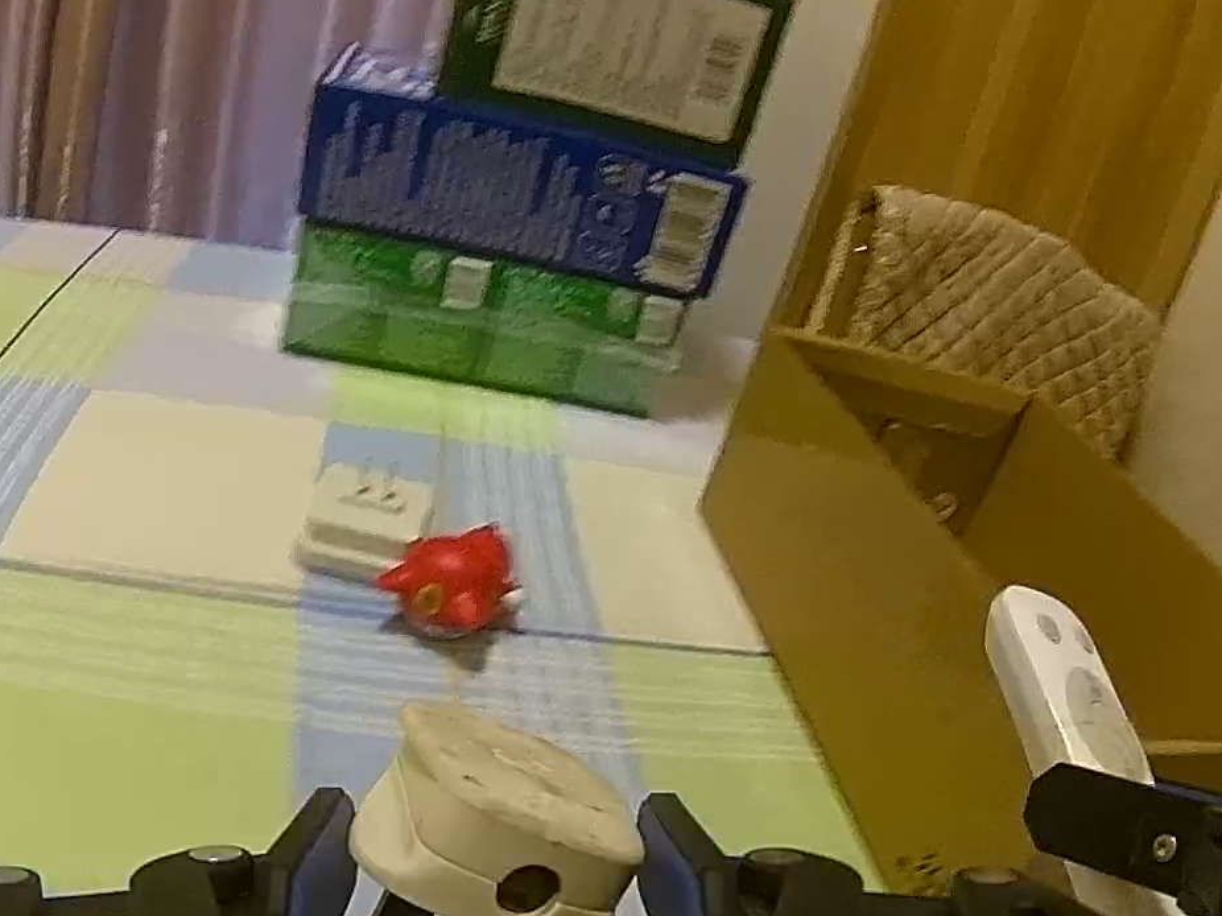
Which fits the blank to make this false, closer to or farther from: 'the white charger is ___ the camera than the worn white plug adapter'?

Closer to

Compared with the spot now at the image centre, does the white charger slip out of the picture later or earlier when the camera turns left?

Later

